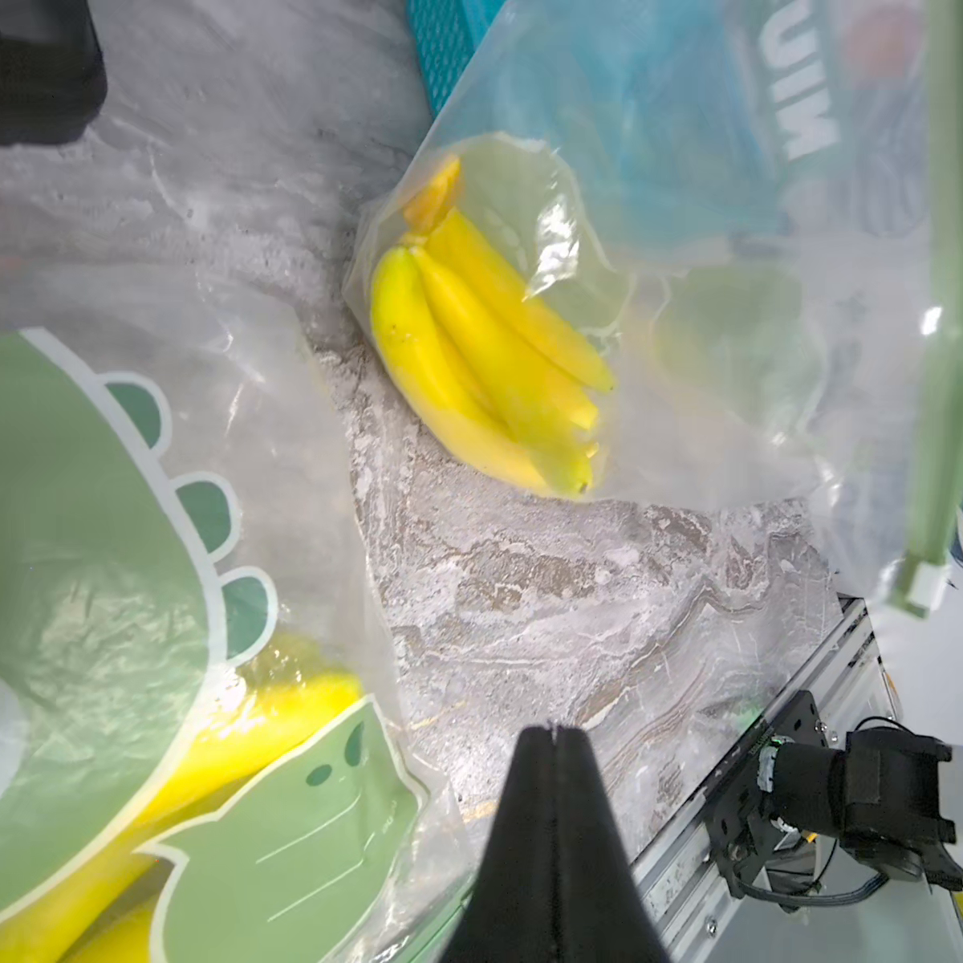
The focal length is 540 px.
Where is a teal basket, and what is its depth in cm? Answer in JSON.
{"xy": [438, 38], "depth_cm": 36.4}
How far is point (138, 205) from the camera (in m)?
0.265
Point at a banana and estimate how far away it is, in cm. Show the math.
Location: (422, 359)
Endpoints: (375, 272), (498, 478)
Apparent span = sqrt((498 - 375)**2 + (478 - 272)**2) = 240 px
True span ~ 12.3 cm
Distance = focal length * true span / apparent span = 540 * 12.3 / 240 = 27.7 cm
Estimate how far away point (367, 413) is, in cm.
31.9
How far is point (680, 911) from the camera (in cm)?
39.4
